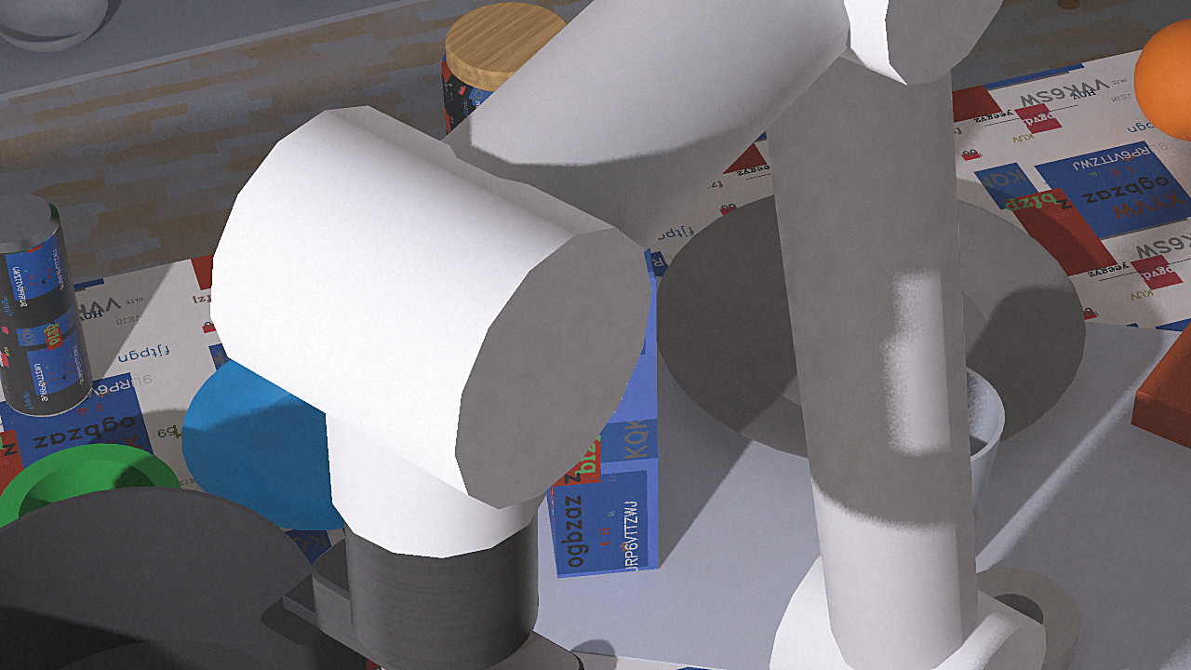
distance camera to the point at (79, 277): 2941 mm.
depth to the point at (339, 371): 719 mm.
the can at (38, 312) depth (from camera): 1480 mm.
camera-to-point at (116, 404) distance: 1544 mm.
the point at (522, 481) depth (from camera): 737 mm.
